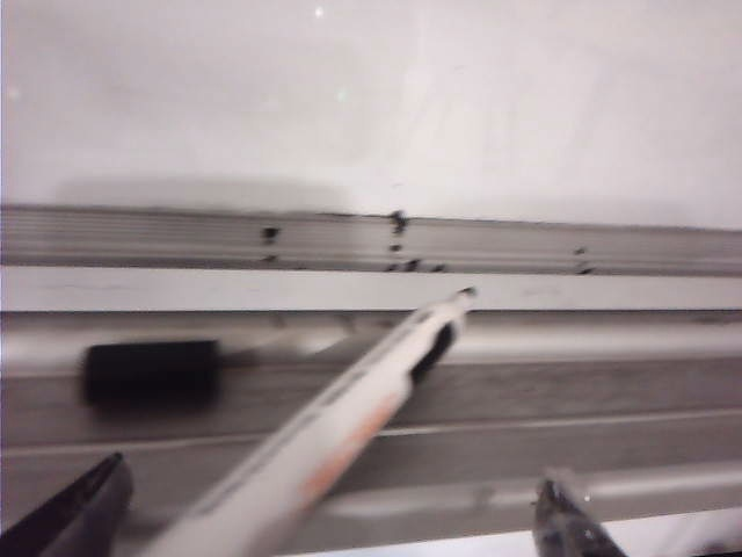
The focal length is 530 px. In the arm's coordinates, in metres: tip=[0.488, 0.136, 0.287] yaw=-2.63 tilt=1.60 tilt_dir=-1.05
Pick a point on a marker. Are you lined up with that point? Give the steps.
Marker: at (375, 389)
Where the gripper would land if lowered straight down: (330, 554)
Gap right in the picture ≈ 0.008 m
Gap up in the picture ≈ 0.026 m
Picture right, in the arm's axes = (cos(yaw), sin(yaw)) = (cos(-2.63), sin(-2.63)) = (-0.872, -0.490)
Picture up, in the arm's axes = (-sin(yaw), cos(yaw)) = (0.490, -0.872)
Move = gap right × picture right + gap up × picture up = 0.008 × (-0.872, -0.490) + 0.026 × (0.490, -0.872) = (0.006, -0.027) m
Goal = tip + move = (0.488, 0.136) + (0.006, -0.027) = (0.494, 0.109) m
Distance to move = √(0.006² + (-0.027)²) = 0.028 m
Lined up (within 0.02 m)? 0.028 ≥ 0.02, so no
